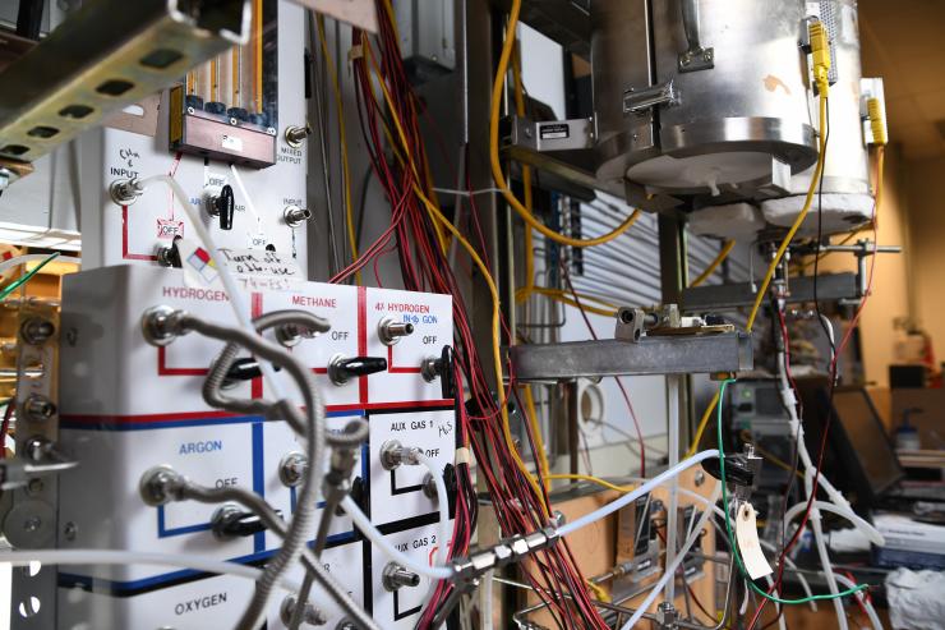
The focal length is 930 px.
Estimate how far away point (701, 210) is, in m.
0.94
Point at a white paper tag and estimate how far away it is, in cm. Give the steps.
Position in the image: (750, 543)
Edge pixels: (742, 504), (757, 578)
Apparent span = sqrt((757 - 742)**2 + (578 - 504)**2) = 76 px
True span ~ 5.5 cm
Distance from the camera = focal length * true span / apparent span = 930 * 5.5 / 76 = 67.3 cm
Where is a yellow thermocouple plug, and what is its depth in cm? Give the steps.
Position in the image: (820, 54)
Edge pixels: (816, 22), (824, 91)
Apparent span = sqrt((824 - 816)**2 + (91 - 22)**2) = 69 px
True span ~ 5.4 cm
Distance from the camera = focal length * true span / apparent span = 930 * 5.4 / 69 = 72.8 cm
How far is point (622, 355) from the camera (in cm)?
71.1
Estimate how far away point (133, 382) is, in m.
0.48
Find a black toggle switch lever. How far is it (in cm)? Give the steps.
Position in the image: (236, 523)
Edge pixels: (211, 522), (280, 515)
Apparent span = sqrt((280 - 211)**2 + (522 - 515)**2) = 69 px
True span ~ 3.7 cm
Distance from the camera = focal length * true span / apparent span = 930 * 3.7 / 69 = 49.9 cm
